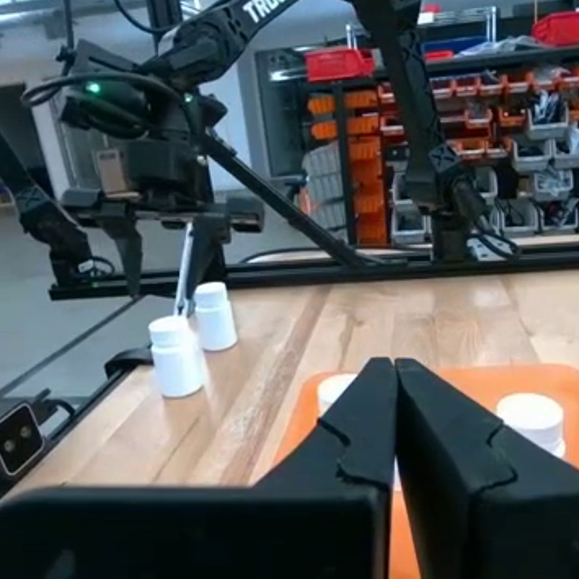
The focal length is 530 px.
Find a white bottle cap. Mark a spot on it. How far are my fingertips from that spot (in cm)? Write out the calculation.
Where the fingertips would meet: pixel (388, 377), depth: about 10.9 cm
White bottle cap: pixel (529, 413), depth: about 30.1 cm
Forward = object depth - fingertip depth = 30.1 - 10.9 = 19.2 cm
Right of the fingertips: about 9.9 cm
Down from the fingertips: about 5.3 cm
Total distance = sqrt(forward^2 + right^2 + down^2) = sqrt(19.2^2 + 9.9^2 + 5.3^2) = 22.2 cm
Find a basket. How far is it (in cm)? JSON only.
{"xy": [558, 26], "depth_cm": 227.0}
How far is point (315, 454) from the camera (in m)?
0.065
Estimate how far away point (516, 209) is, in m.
2.451
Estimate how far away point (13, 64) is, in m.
4.489
